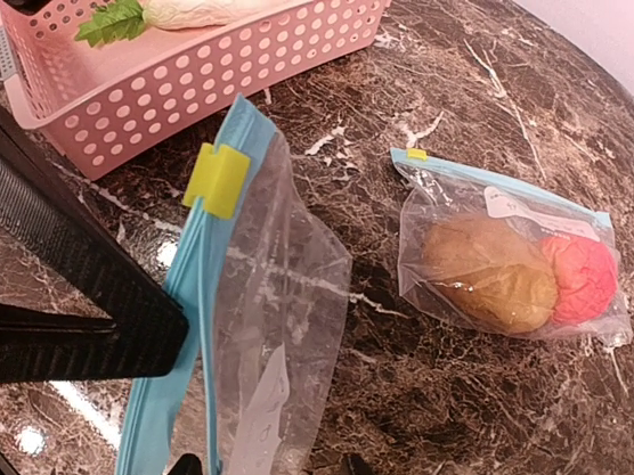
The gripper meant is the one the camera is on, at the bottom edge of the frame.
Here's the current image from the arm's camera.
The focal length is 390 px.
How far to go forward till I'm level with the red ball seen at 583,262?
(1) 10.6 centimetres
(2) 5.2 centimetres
1
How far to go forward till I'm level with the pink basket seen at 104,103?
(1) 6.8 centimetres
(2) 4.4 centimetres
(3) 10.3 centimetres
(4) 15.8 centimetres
4
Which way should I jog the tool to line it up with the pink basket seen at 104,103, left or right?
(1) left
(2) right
1
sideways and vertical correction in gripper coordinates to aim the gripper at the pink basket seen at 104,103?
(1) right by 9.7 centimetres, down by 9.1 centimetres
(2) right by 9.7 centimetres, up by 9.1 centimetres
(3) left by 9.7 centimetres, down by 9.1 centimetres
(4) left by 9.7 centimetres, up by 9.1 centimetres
4
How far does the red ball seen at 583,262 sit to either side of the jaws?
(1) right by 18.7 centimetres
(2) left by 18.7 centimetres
1
